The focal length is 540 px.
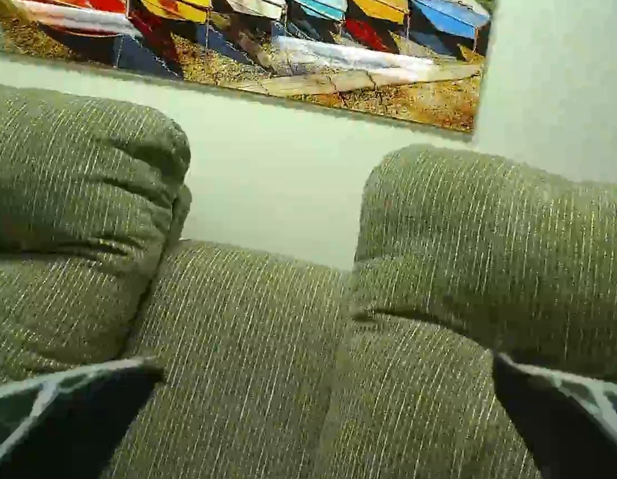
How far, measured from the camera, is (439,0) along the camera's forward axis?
42.53 inches

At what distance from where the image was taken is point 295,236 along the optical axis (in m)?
1.066

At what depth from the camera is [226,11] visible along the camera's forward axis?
1130 millimetres

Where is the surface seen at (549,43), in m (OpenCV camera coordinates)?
(0.496, -0.401, 1.051)

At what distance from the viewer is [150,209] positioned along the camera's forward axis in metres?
0.771

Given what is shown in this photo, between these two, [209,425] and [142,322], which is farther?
[142,322]

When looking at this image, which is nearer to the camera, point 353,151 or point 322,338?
point 322,338

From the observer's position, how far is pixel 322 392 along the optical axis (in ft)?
2.360

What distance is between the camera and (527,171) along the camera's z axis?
0.671 m

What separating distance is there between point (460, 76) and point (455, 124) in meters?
0.102

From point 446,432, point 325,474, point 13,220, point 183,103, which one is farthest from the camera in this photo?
point 183,103

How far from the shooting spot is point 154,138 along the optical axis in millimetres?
775

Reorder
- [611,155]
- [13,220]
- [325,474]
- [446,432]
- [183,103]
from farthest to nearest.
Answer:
[183,103], [611,155], [13,220], [325,474], [446,432]

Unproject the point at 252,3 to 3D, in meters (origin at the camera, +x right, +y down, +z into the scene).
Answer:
(-0.123, -0.508, 1.125)

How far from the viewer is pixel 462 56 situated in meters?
1.067

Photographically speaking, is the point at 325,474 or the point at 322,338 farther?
the point at 322,338

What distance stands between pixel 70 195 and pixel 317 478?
472mm

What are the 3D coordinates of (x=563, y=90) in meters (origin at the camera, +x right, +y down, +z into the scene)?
(0.516, -0.299, 1.039)

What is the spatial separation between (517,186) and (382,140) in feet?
1.518

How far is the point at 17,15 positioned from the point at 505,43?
110.1cm

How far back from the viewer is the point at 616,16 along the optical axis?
3.403 feet

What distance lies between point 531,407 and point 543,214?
0.560 m

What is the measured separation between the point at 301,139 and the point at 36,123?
1.708 ft
